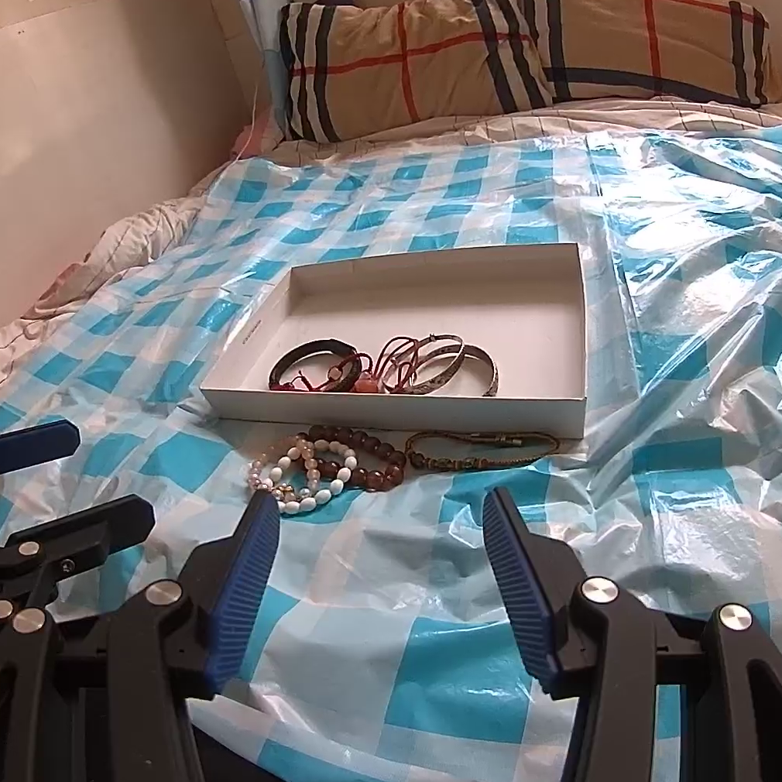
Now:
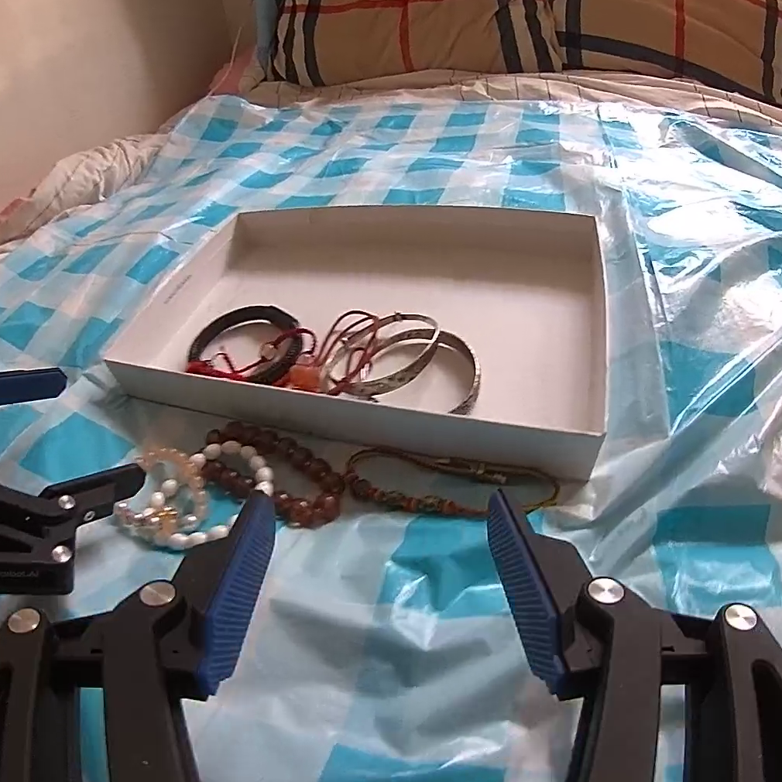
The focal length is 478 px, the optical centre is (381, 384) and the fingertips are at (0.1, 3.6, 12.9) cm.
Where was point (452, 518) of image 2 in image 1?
[484, 470]
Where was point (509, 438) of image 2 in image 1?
[521, 410]
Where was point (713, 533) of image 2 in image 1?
[678, 462]
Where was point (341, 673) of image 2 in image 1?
[417, 572]
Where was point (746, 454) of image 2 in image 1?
[697, 403]
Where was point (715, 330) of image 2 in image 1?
[676, 319]
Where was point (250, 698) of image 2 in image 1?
[351, 597]
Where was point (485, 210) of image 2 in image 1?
[492, 249]
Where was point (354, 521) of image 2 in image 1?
[415, 481]
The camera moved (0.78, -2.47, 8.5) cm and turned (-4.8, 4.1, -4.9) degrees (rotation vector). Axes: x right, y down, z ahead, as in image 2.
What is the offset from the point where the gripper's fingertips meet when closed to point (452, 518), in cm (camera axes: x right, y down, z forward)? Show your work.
Match in image 1: (484, 470)
Lens distortion: small
Corrected for the turn = (484, 470) rotated by (4.8, -4.1, 4.9) degrees = (442, 435)
Shift in y = 435 - 518 = -83 px
Pixels from centre = 435 - 384 = 51 px
Depth = (focal length * move down - pixels from centre * move ahead) / shift = (478 * (-2.47) - 51 * 8.5) / (-83) = (-1180.66 - 433.5) / (-83) = -1614.16 / (-83) = 19.4 cm
Right of the camera ≈ 3.0 cm
Down from the camera ≈ 5.6 cm
From the fingertips = (right, down, depth) - fingertips = (3.0, 5.6, 19.4) - (0.1, 3.6, 12.9) = (2.9, 2.0, 6.5) cm
Would closing now pinch that exact spot? no
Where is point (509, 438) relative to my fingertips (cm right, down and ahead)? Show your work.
Match in image 1: (521, 410)
Lens distortion: small
Corrected for the turn = (521, 410) rotated by (4.8, -4.1, 4.9) degrees = (483, 380)
Shift in y = 380 - 438 = -58 px
Pixels from centre = 380 - 384 = -4 px
Depth = (focal length * move down - pixels from centre * move ahead) / shift = (478 * (-2.47) - (-4) * 8.5) / (-58) = (-1180.66 - (-34)) / (-58) = -1146.66 / (-58) = 19.8 cm
Right of the camera ≈ 5.5 cm
Down from the camera ≈ 2.3 cm
From the fingertips = (right, down, depth) - fingertips = (5.5, 2.3, 19.8) - (0.1, 3.6, 12.9) = (5.4, -1.3, 6.9) cm
Would closing now pinch that exact spot? no
